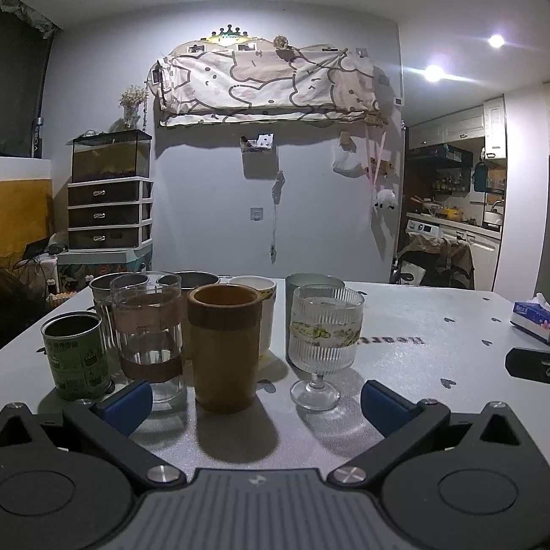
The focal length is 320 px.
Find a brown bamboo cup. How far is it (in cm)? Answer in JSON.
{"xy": [225, 314], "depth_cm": 27.9}
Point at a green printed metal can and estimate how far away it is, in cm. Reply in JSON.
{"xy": [72, 340], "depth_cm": 28.9}
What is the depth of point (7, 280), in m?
0.770
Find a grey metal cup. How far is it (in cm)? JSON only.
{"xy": [326, 279], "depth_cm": 41.4}
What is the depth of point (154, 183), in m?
1.277
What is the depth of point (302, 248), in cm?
139.0
